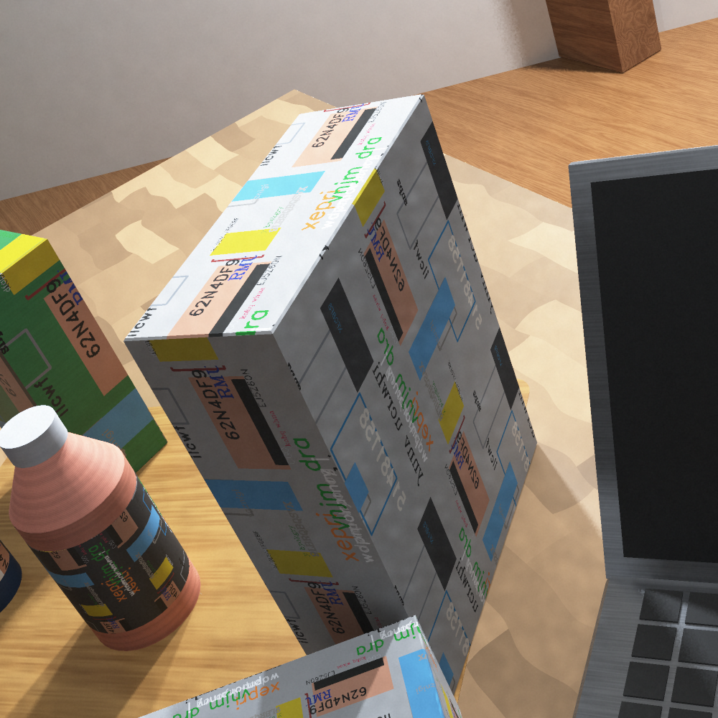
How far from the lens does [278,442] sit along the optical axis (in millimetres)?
389

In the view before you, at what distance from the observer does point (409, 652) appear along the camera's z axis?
0.415m

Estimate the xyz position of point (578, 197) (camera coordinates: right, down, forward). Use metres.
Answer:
(0.092, -0.068, 0.449)

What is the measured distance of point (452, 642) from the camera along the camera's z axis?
0.473 metres

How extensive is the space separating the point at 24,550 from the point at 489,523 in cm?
30.8

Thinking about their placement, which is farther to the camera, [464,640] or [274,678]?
[464,640]

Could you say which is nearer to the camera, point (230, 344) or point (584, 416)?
point (230, 344)

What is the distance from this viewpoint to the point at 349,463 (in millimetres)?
395

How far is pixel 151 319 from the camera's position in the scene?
0.386 meters

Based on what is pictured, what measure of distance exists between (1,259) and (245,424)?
0.282 meters

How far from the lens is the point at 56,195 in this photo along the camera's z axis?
10.330 feet

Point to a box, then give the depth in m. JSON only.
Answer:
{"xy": [348, 382], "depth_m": 0.396}

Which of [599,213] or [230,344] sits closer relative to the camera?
[230,344]

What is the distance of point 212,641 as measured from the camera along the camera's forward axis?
0.548m

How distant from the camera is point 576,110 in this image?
2456 millimetres

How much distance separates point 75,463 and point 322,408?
0.610 feet

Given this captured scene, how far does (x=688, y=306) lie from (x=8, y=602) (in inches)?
16.57

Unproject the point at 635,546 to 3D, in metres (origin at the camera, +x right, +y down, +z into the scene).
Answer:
(0.122, 0.083, 0.471)
